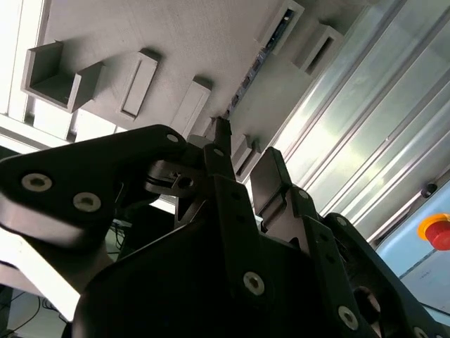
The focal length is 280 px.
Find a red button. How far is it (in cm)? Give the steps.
Position in the image: (438, 232)
Endpoints: (437, 222), (437, 249)
Apparent size = 249 - 222 = 27 px
Actual size ≈ 2.7 cm
Depth = focal length · actual size / apparent size = 280 · 2.7 / 27 = 28.0 cm
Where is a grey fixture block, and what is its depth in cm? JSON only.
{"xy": [46, 82], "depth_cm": 21.8}
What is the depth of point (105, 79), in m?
0.237
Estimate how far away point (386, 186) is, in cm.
30.0
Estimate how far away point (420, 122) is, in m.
0.262
